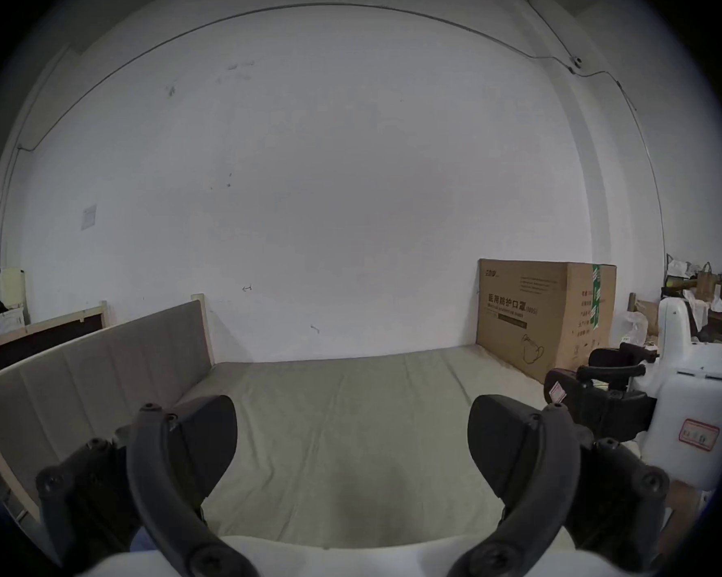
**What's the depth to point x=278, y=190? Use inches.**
Looks like 40.6 in.

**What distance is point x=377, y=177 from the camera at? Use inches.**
42.8 in or so.

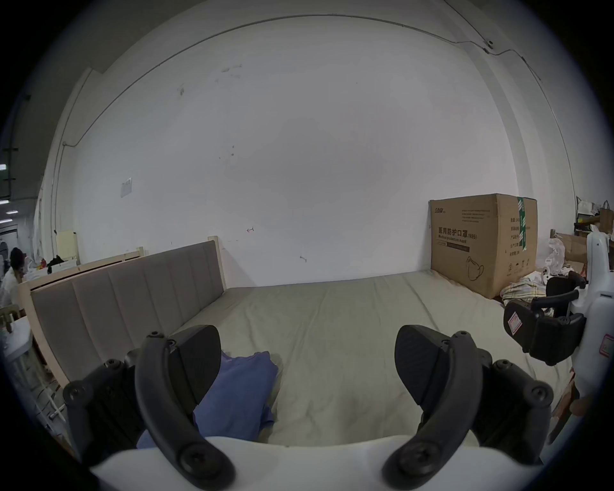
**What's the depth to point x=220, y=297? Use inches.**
Looks like 40.8 in.

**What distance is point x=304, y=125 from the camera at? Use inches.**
41.0 in or so.

